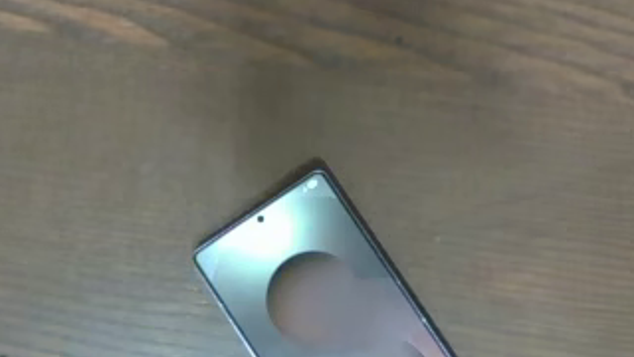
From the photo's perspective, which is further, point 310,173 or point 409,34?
point 409,34

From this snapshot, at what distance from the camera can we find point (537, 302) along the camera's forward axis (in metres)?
0.326

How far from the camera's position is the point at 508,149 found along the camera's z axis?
0.336 meters

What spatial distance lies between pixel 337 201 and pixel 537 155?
11.0cm

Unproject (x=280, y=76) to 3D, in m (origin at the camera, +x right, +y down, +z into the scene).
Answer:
(-0.019, -0.053, 0.334)

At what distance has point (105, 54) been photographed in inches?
13.01

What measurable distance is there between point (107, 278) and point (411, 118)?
17.2cm

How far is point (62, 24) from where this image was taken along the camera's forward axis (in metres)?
0.331

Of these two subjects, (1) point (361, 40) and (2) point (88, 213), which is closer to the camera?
(2) point (88, 213)

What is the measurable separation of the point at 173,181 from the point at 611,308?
232 mm

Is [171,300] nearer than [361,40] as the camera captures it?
Yes

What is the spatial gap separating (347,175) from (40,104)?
0.523ft

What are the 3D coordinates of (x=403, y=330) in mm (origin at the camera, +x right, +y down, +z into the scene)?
(41, 73, 310)

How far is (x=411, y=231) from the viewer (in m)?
0.327

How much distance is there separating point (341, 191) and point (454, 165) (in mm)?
60

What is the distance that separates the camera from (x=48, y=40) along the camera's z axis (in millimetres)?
330

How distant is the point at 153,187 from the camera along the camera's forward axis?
322 millimetres

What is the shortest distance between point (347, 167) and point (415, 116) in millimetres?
45

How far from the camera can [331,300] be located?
12.20 inches

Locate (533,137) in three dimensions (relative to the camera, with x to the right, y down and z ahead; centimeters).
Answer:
(11.4, -2.1, 33.8)

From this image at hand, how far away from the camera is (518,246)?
329mm
